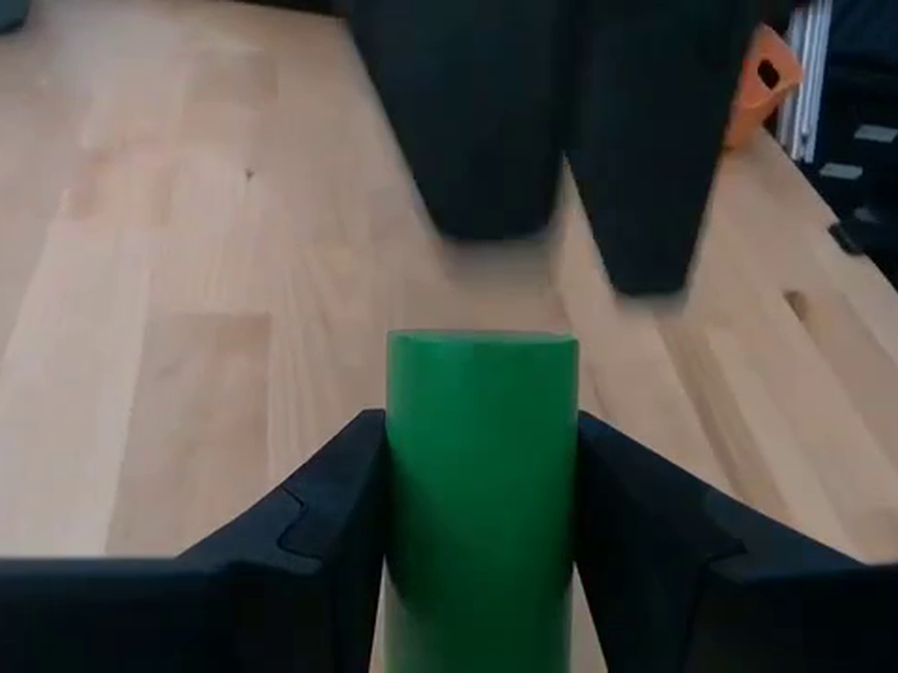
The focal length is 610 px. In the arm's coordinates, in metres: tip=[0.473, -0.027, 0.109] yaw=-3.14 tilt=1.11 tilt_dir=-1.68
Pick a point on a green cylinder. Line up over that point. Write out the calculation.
Green cylinder: pixel (483, 470)
Spot straight below the gripper: (474, 447)
Gap right in the image ≈ -0.007 m
Gap up in the image ≈ -0.019 m
Image right, in the arm's axes = (cos(yaw), sin(yaw)) = (cos(-3.14), sin(-3.14)) = (-1.000, -0.002)
Image up, in the arm's axes = (-sin(yaw), cos(yaw)) = (0.002, -1.000)
Move = gap right × image right + gap up × image up = -0.007 × (-1.000, -0.002) + (-0.019) × (0.002, -1.000) = (0.007, 0.019) m
Goal = tip + move = (0.473, -0.027) + (0.007, 0.019) = (0.480, -0.008) m
Distance to move = √(0.007² + 0.019²) = 0.02025 m
Lined up before moving (within 0.02 m)? 0.02025 ≥ 0.02, so no
